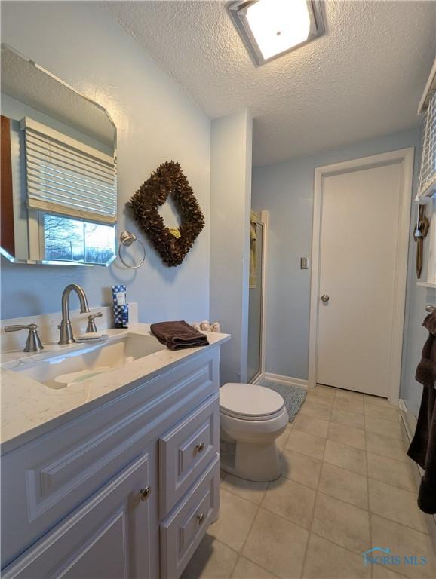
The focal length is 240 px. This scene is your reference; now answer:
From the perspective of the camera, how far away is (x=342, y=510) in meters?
1.20

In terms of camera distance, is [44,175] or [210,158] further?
[210,158]

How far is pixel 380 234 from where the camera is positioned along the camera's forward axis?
2139mm

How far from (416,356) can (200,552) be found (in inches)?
71.0

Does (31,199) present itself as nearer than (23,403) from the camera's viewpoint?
No

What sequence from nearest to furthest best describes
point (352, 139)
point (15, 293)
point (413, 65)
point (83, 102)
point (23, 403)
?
point (23, 403)
point (15, 293)
point (83, 102)
point (413, 65)
point (352, 139)

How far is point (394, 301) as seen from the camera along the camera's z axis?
212 centimetres

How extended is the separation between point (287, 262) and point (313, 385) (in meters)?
1.28

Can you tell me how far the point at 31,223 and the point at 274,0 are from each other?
54.2 inches

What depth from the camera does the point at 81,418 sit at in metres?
0.52

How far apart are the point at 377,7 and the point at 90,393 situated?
1841 millimetres

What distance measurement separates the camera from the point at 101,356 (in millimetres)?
997

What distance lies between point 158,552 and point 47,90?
1.64 meters

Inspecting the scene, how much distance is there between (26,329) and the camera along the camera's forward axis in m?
0.82

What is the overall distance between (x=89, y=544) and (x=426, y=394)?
1364 mm

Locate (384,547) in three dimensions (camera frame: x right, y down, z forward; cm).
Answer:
(72, 112, 104)

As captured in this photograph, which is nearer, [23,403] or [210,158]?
[23,403]

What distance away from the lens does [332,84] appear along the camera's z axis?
1469mm

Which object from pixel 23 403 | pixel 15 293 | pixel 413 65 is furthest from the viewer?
pixel 413 65

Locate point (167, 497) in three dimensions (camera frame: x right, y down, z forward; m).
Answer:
(-0.16, 0.66, 0.76)

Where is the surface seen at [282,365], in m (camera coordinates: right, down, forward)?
(0.69, 0.82, 2.57)

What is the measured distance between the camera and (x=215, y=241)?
182 cm

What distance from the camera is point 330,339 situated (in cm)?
238
